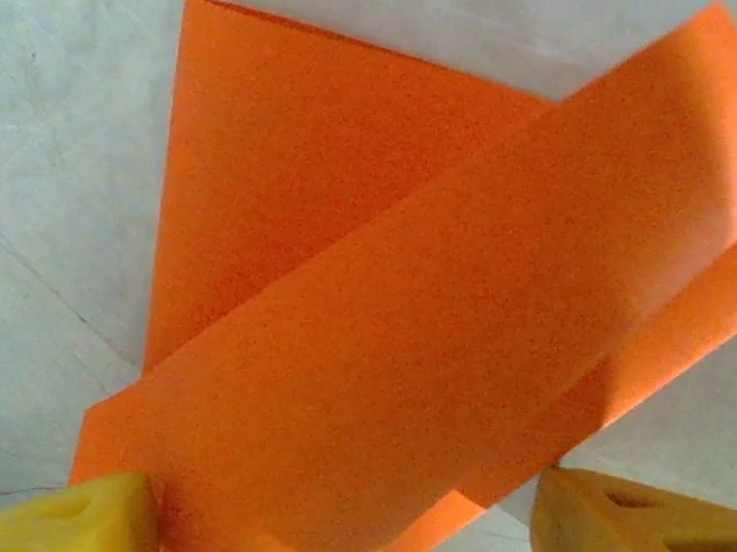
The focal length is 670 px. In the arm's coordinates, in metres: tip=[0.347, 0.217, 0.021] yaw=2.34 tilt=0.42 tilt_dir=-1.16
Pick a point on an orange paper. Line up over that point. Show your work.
Orange paper: pixel (421, 263)
Where the gripper would land: (347, 507)
Offset right in the picture ≈ 0.011 m
Offset up in the picture ≈ 0.039 m
Picture right, in the arm's axes = (cos(yaw), sin(yaw)) = (cos(2.34), sin(2.34)) = (-0.696, 0.718)
Picture up, in the arm's axes = (-sin(yaw), cos(yaw)) = (-0.718, -0.696)
Move = offset right × picture right + offset up × picture up = 0.011 × (-0.696, 0.718) + 0.039 × (-0.718, -0.696) = (-0.036, -0.019) m
New position = tip + move = (0.347, 0.217) + (-0.036, -0.019) = (0.311, 0.198) m
Distance to move = √((-0.036)² + (-0.019)²) = 0.041 m
Lined up before the move (within 0.02 m)? 0.041 ≥ 0.02, so no
